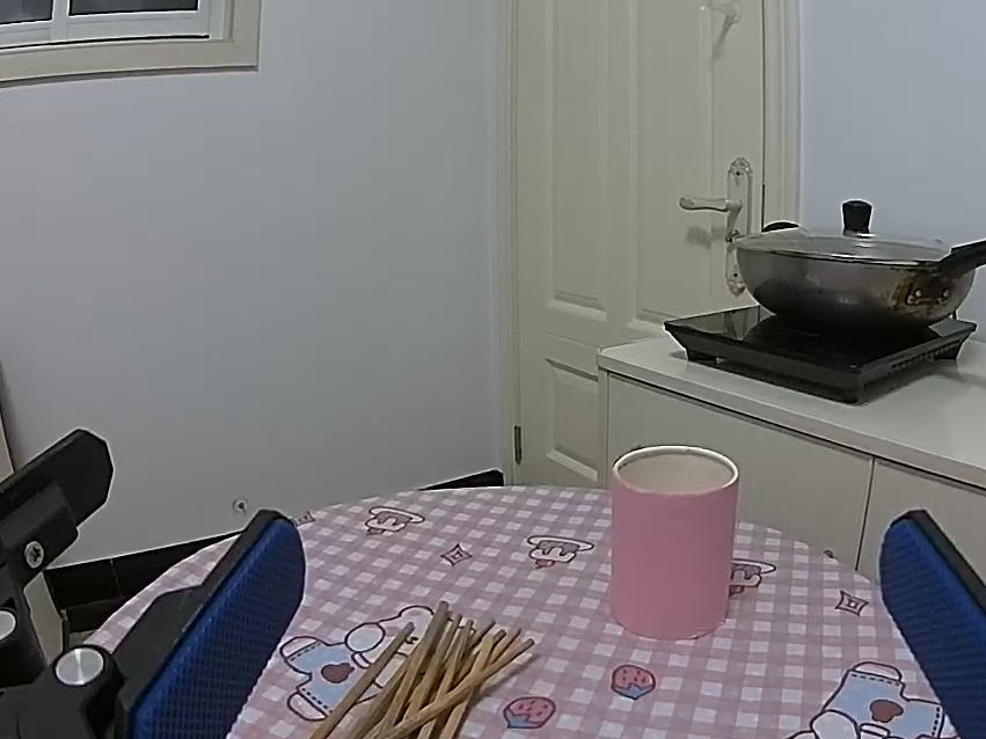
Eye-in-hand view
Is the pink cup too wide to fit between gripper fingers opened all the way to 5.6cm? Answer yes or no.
yes
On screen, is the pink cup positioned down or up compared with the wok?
down
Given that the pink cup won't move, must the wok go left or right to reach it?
left
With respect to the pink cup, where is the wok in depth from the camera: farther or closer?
farther
